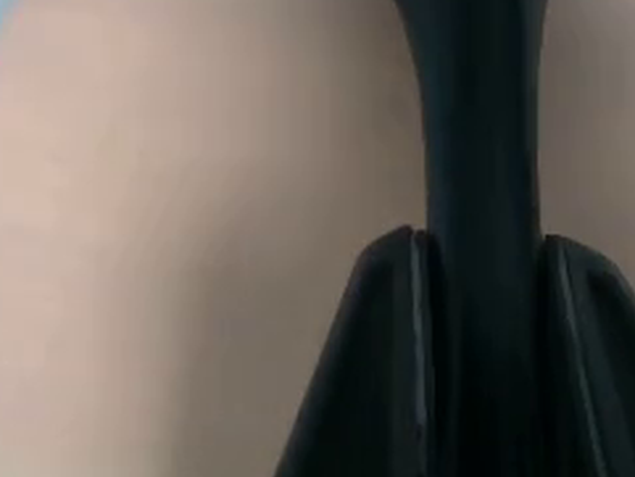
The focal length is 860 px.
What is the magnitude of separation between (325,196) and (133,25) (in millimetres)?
61

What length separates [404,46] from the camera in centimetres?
18.8

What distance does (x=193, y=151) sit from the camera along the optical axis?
18.6 centimetres

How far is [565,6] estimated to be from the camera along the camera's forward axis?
7.41 inches

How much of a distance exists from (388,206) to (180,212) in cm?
4.3

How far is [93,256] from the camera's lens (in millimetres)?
180

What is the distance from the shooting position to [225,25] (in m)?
0.197

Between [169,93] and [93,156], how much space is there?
0.069 ft

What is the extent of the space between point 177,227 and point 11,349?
40 millimetres

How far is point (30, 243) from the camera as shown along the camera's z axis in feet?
0.600

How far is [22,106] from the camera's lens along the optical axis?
0.195m

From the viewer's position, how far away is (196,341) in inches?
6.72

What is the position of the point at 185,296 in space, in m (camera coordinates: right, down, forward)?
(-0.025, 0.012, 0.174)

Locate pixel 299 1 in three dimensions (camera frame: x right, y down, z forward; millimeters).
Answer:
(-3, -53, 197)

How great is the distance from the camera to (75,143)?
7.48 inches

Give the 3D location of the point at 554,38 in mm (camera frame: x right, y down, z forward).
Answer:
(52, -44, 185)

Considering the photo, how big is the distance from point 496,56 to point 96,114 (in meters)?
0.091

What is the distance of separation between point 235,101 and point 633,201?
0.283 ft
